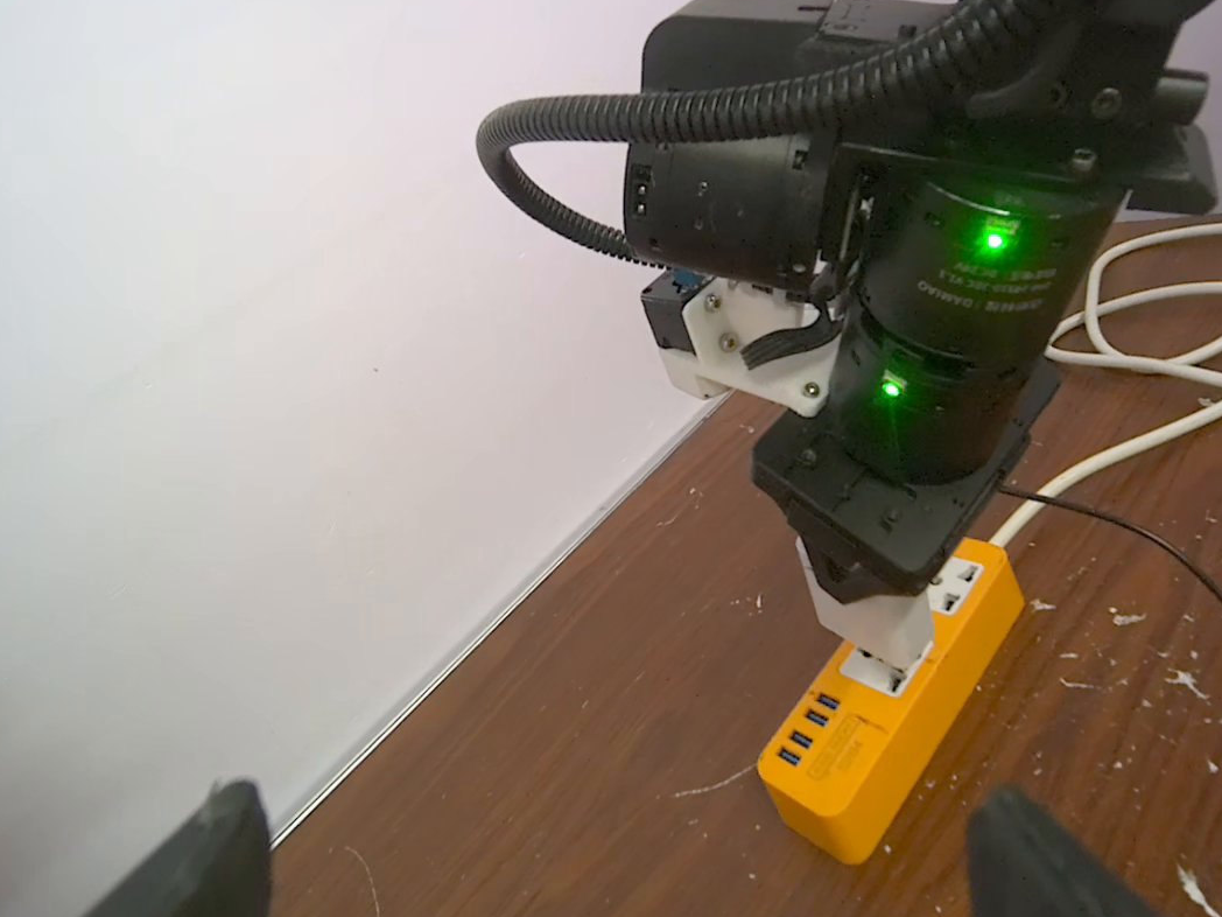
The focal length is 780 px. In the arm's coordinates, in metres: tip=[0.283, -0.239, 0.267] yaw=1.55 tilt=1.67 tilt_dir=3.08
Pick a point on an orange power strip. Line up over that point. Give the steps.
Orange power strip: pixel (845, 758)
Going straight down, the gripper lands: below the image
Gap right in the image: about 0.005 m
Gap up in the image: about 0.188 m
Image right, in the arm's axes = (cos(yaw), sin(yaw)) = (cos(1.55), sin(1.55)) = (0.021, 1.000)
Image up, in the arm's axes = (-sin(yaw), cos(yaw)) = (-1.000, 0.021)
Move = gap right * image right + gap up * image up = 0.005 * (0.021, 1.000) + 0.188 * (-1.000, 0.021) = (-0.188, 0.009) m
New position = tip + move = (0.283, -0.239) + (-0.188, 0.009) = (0.095, -0.230) m
Distance to move = sqrt((-0.188)^2 + 0.009^2) = 0.188 m
Lined up already (within 0.02 m)? 0.188 >= 0.02, so no
